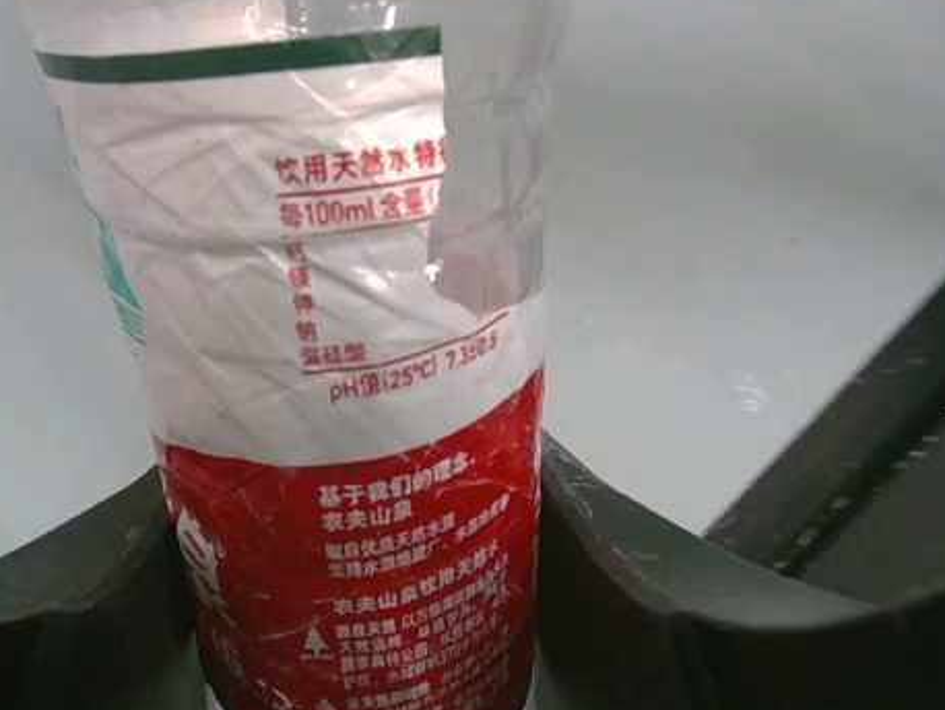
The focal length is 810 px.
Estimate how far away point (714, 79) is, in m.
0.37
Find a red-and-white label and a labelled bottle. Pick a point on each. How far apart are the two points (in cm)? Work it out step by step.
Red-and-white label: pixel (366, 589), depth ≈ 8.6 cm
Labelled bottle: pixel (298, 38), depth ≈ 6.7 cm
Difference across the image ≈ 5.2 cm
Depth difference = 8.6 − 6.7 = 1.9 cm
Straight-line distance = √(difference across the image² + depth difference²) = √(5.2² + 1.9²) = 5.5 cm
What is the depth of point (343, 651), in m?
0.09
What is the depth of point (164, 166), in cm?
7.2
